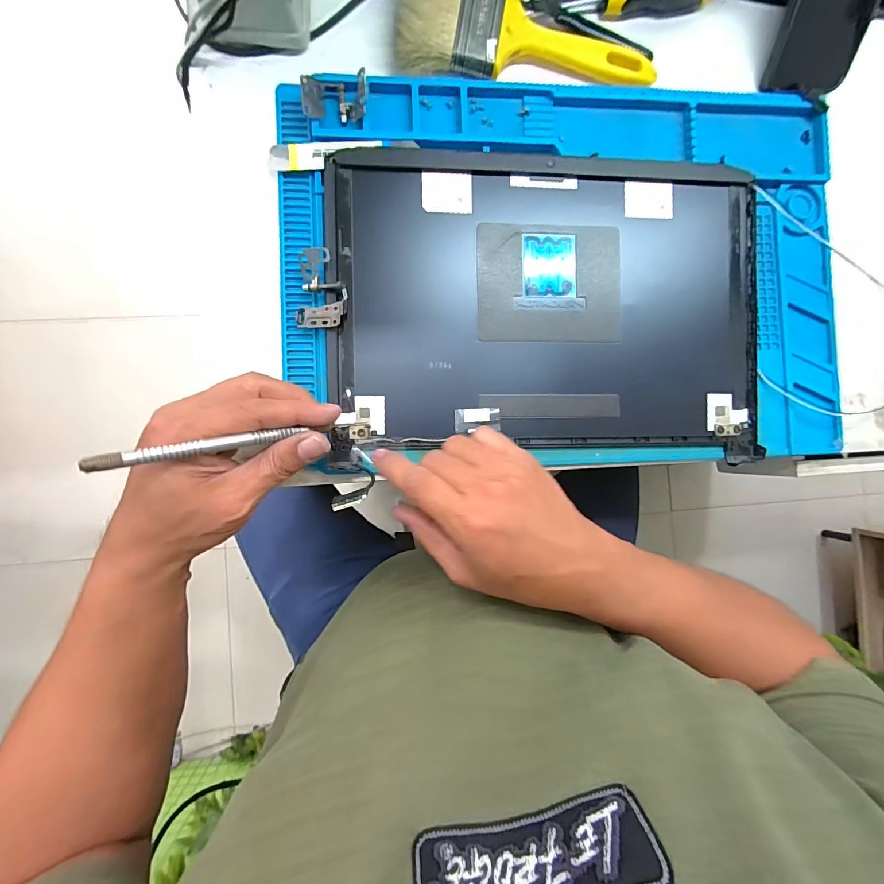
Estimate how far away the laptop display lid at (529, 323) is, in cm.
32.9
